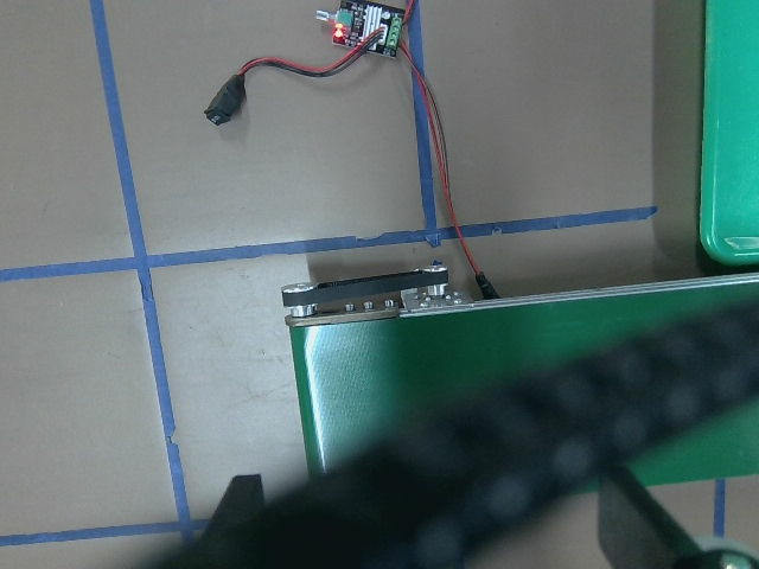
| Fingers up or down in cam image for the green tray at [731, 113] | Up |
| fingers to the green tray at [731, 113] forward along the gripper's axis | 29.4 cm |
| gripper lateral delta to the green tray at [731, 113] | 26.0 cm right |
